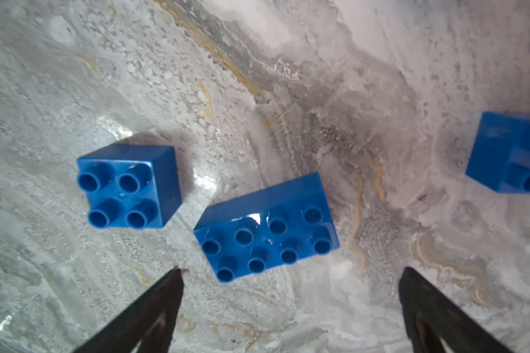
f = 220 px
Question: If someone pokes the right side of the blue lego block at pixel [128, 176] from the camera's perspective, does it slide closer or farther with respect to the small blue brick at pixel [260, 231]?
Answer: farther

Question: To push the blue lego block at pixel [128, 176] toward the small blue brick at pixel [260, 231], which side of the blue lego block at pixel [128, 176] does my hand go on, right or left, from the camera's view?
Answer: left

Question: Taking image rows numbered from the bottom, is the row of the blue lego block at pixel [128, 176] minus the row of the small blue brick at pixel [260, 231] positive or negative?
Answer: positive

